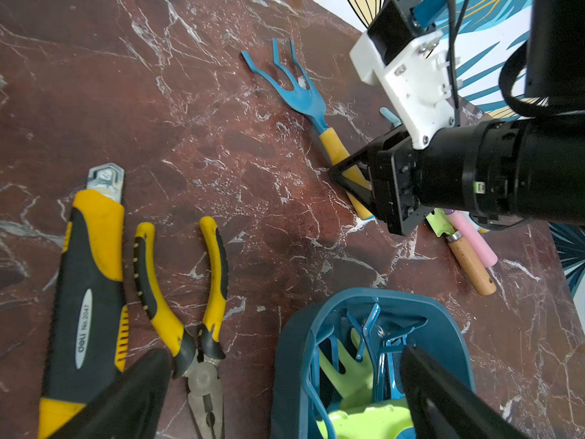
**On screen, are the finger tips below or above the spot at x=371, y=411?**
In the photo, the finger tips are above the spot at x=371, y=411.

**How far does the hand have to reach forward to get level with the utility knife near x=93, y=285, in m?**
Around 0.049 metres forward.

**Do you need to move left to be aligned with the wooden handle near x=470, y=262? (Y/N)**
N

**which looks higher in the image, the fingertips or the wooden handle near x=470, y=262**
The wooden handle near x=470, y=262 is higher in the image.

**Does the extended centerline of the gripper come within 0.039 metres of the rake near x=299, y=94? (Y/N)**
N

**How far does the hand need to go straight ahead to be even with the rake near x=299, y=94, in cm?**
25.4 centimetres along the approach axis.

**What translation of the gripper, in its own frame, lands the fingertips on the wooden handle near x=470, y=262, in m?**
It's 0.253 metres right, 0.113 metres down and 0.211 metres forward in the gripper's frame.

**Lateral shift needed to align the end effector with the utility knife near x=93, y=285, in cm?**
11.1 centimetres left, roughly.

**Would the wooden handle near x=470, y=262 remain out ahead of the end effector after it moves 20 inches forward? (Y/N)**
N

